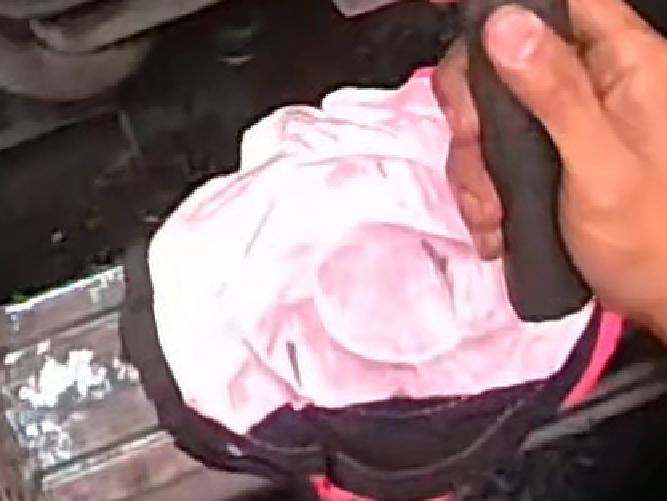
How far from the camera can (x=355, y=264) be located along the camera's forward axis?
492mm

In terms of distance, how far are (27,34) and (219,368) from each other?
0.24m

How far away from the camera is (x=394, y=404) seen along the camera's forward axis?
1.575ft

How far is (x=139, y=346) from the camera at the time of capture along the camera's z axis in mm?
497

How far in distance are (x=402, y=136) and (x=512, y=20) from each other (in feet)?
0.38

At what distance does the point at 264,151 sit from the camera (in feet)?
1.74

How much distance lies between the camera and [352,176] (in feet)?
1.63

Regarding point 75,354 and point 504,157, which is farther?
point 75,354

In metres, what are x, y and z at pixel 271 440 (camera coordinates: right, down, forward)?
(-0.023, 0.069, 0.468)

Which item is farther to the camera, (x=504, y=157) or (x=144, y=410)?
(x=144, y=410)

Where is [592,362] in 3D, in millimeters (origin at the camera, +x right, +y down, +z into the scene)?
(99, 43, 497)

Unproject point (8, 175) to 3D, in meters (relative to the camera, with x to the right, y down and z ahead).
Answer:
(-0.262, -0.061, 1.027)

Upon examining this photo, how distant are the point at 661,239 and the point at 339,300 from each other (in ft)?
0.40

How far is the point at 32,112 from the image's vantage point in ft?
2.94

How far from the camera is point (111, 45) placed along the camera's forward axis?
649mm

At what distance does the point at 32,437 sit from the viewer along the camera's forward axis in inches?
19.28

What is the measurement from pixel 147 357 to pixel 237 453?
0.06 metres

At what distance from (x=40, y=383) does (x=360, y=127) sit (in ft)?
0.53

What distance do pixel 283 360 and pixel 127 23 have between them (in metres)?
0.24

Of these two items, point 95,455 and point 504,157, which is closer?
point 504,157

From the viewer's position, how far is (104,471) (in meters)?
0.48
